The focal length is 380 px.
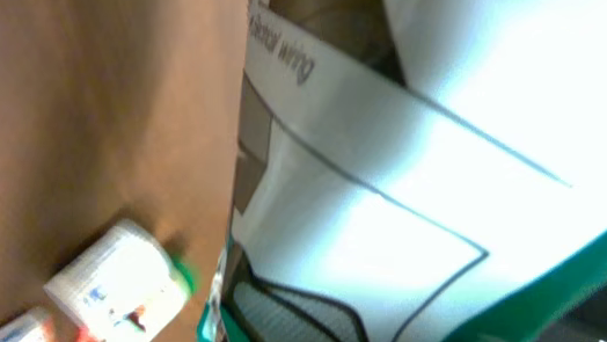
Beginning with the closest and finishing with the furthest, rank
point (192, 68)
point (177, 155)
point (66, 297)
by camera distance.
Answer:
1. point (66, 297)
2. point (192, 68)
3. point (177, 155)

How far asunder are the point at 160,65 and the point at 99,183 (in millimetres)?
135

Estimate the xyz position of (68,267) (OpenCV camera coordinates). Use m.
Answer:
(-0.224, 0.092, 0.342)

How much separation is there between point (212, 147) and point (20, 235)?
0.856 ft

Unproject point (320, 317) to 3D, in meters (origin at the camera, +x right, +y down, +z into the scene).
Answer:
(0.003, 0.029, 0.076)

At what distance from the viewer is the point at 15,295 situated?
1.047ft

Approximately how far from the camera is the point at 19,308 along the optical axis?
1.075 ft

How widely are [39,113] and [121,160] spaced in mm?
103

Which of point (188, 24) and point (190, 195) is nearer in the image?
point (188, 24)

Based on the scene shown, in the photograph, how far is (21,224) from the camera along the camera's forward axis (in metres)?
0.301

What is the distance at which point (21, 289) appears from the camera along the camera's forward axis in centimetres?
32.3

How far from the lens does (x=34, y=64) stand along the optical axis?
0.874ft

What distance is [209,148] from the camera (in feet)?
1.680

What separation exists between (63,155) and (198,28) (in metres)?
0.198

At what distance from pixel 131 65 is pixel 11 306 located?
0.808 ft

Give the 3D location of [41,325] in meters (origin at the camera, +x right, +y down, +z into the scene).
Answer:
(-0.245, 0.144, 0.332)

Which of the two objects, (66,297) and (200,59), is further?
(200,59)

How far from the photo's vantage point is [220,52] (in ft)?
1.514

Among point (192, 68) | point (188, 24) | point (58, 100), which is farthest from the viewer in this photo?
point (192, 68)

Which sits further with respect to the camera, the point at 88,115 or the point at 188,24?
the point at 188,24

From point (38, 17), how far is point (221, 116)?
0.269 m

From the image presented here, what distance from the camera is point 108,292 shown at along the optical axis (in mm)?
333

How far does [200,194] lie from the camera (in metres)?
0.535
